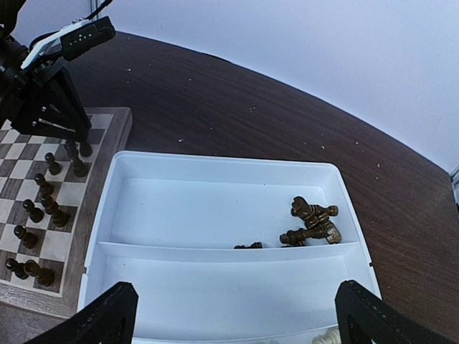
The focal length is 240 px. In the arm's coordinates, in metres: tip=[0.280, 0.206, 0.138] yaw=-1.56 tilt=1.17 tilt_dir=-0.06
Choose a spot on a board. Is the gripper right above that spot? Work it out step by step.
Board: at (23, 152)
Going straight down, the gripper lands at: (217, 327)
Offset right in the image ~ -0.274 m
Offset up in the image ~ 0.160 m
Image right, in the arm's axes = (cos(yaw), sin(yaw)) = (cos(-1.56), sin(-1.56)) = (0.011, -1.000)
Image up, in the arm's axes = (-sin(yaw), cos(yaw)) = (1.000, 0.011)
Move = offset right * image right + offset up * image up = -0.274 * (0.011, -1.000) + 0.160 * (1.000, 0.011) = (0.157, 0.276) m
Target = tip + move = (0.280, 0.206) + (0.157, 0.276) = (0.437, 0.482) m
Length of the move = sqrt(0.157**2 + 0.276**2) = 0.318 m
Lined up (within 0.02 m)? 0.318 >= 0.02, so no
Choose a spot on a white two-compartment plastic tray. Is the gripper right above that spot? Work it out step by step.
White two-compartment plastic tray: at (174, 213)
Going straight down, the gripper lands at: (217, 327)
Offset right in the image ~ -0.050 m
Offset up in the image ~ 0.117 m
Image right, in the arm's axes = (cos(yaw), sin(yaw)) = (cos(-1.56), sin(-1.56)) = (0.011, -1.000)
Image up, in the arm's axes = (-sin(yaw), cos(yaw)) = (1.000, 0.011)
Move = offset right * image right + offset up * image up = -0.050 * (0.011, -1.000) + 0.117 * (1.000, 0.011) = (0.116, 0.051) m
Target = tip + move = (0.280, 0.206) + (0.116, 0.051) = (0.396, 0.257) m
Length of the move = sqrt(0.116**2 + 0.051**2) = 0.127 m
Lined up (within 0.02 m)? 0.127 >= 0.02, so no
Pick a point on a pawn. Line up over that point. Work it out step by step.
Pawn: at (29, 240)
Going straight down, the gripper lands at: (217, 327)
Offset right in the image ~ -0.189 m
Offset up in the image ~ 0.044 m
Image right, in the arm's axes = (cos(yaw), sin(yaw)) = (cos(-1.56), sin(-1.56)) = (0.011, -1.000)
Image up, in the arm's axes = (-sin(yaw), cos(yaw)) = (1.000, 0.011)
Move = offset right * image right + offset up * image up = -0.189 * (0.011, -1.000) + 0.044 * (1.000, 0.011) = (0.042, 0.189) m
Target = tip + move = (0.280, 0.206) + (0.042, 0.189) = (0.322, 0.395) m
Length of the move = sqrt(0.042**2 + 0.189**2) = 0.194 m
Lined up to begin with (within 0.02 m)? 0.194 >= 0.02, so no
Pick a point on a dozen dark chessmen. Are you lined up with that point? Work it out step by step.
Dozen dark chessmen: at (314, 215)
Going straight down, the gripper lands at: (217, 327)
Offset right in the image ~ 0.105 m
Offset up in the image ~ 0.118 m
Image right, in the arm's axes = (cos(yaw), sin(yaw)) = (cos(-1.56), sin(-1.56)) = (0.011, -1.000)
Image up, in the arm's axes = (-sin(yaw), cos(yaw)) = (1.000, 0.011)
Move = offset right * image right + offset up * image up = 0.105 * (0.011, -1.000) + 0.118 * (1.000, 0.011) = (0.119, -0.104) m
Target = tip + move = (0.280, 0.206) + (0.119, -0.104) = (0.399, 0.102) m
Length of the move = sqrt(0.119**2 + (-0.104)**2) = 0.158 m
Lined up (within 0.02 m)? 0.158 >= 0.02, so no
